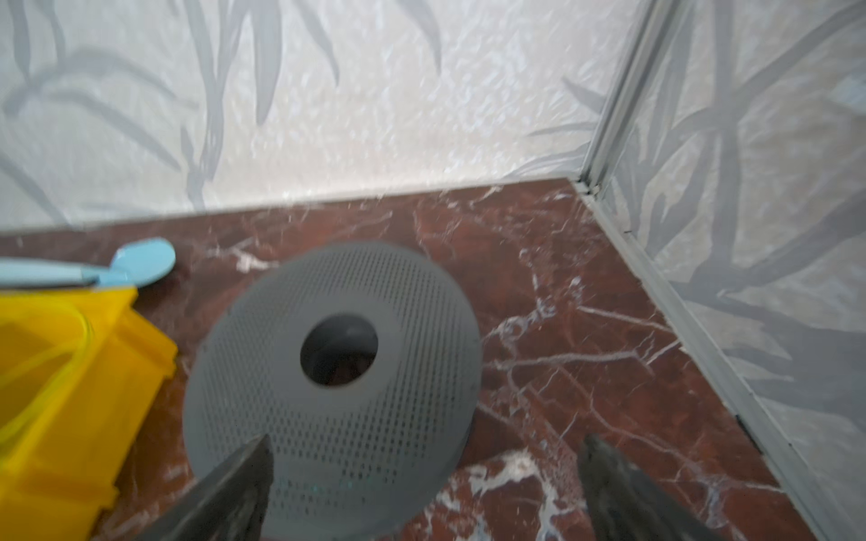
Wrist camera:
If the picture were flipped upside down, would the light blue shovel at (142,262) be above the grey perforated plastic spool at (371,438)? Format: JSON
Answer:
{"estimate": "no"}
From the camera's view, which of left or right makes the statement 'the light blue shovel at (142,262) lies to the ___ of the grey perforated plastic spool at (371,438)' true? Format: JSON
Answer:
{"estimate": "left"}
If the image were mirrored left-to-right, which side would the light blue shovel at (142,262) be on relative to the grey perforated plastic spool at (371,438), right or left? Format: JSON
Answer:
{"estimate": "right"}
